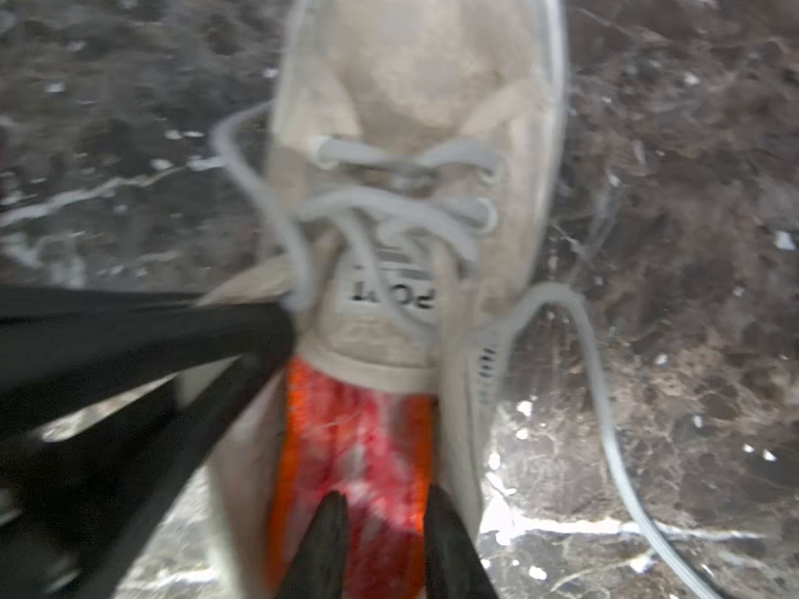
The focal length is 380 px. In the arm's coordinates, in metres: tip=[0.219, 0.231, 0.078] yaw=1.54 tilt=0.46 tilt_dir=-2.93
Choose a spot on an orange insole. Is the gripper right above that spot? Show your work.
Orange insole: pixel (356, 441)
Where the gripper would land: (392, 460)
Offset right in the picture ≈ -0.011 m
Offset up in the picture ≈ 0.006 m
Picture right, in the arm's axes = (cos(yaw), sin(yaw)) = (cos(1.54), sin(1.54)) = (0.031, 1.000)
Picture up, in the arm's axes = (-sin(yaw), cos(yaw)) = (-1.000, 0.031)
Move = offset right × picture right + offset up × picture up = -0.011 × (0.031, 1.000) + 0.006 × (-1.000, 0.031) = (-0.006, -0.011) m
New position = tip + move = (0.219, 0.231) + (-0.006, -0.011) = (0.213, 0.220) m
Distance to move = √((-0.006)² + (-0.011)²) = 0.013 m
Lined up (within 0.02 m)? 0.013 < 0.02, so yes
